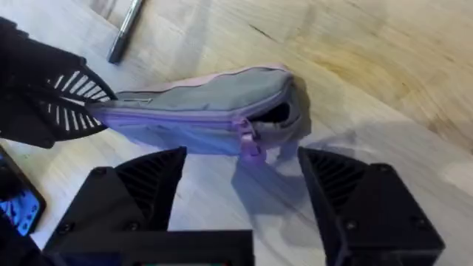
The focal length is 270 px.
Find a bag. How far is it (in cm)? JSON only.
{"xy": [227, 113], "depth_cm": 20.1}
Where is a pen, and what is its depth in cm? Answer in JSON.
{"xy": [120, 43], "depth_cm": 35.8}
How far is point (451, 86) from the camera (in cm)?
22.7
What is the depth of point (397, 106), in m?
0.24
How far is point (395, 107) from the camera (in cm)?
24.2
